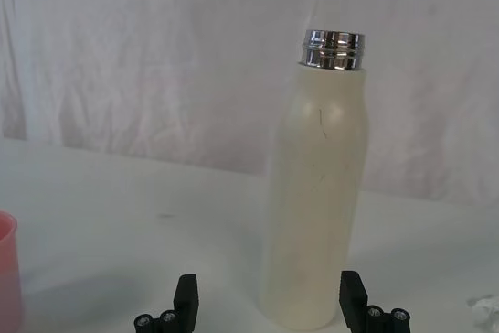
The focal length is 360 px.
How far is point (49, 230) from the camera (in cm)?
39.8
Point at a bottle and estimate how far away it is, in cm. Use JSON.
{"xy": [322, 134], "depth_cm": 22.3}
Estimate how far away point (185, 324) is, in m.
0.150
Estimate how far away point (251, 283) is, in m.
0.337
